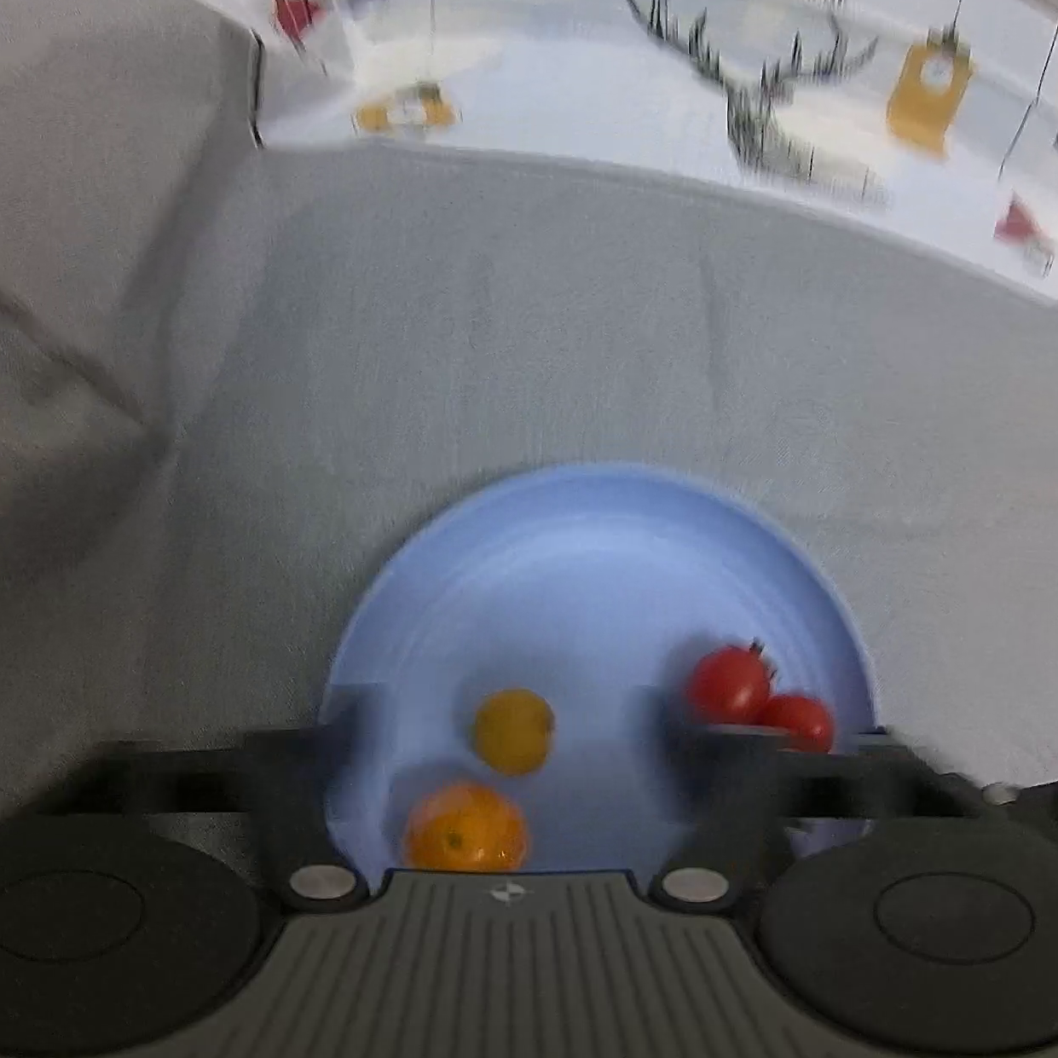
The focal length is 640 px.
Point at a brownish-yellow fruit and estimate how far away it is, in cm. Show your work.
Pixel: (514, 722)
Edge pixels: (503, 773), (522, 689)
Apparent span = √((522 - 503)² + (773 - 689)²) = 86 px
Actual span ≈ 2.7 cm
Distance = focal length · actual span / apparent span = 640 · 2.7 / 86 = 20.1 cm
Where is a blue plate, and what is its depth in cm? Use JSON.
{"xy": [581, 587], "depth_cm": 21.9}
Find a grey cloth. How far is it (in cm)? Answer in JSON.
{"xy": [164, 376], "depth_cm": 21.8}
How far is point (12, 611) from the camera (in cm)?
14.6
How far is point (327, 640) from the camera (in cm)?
21.4
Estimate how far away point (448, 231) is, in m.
0.284
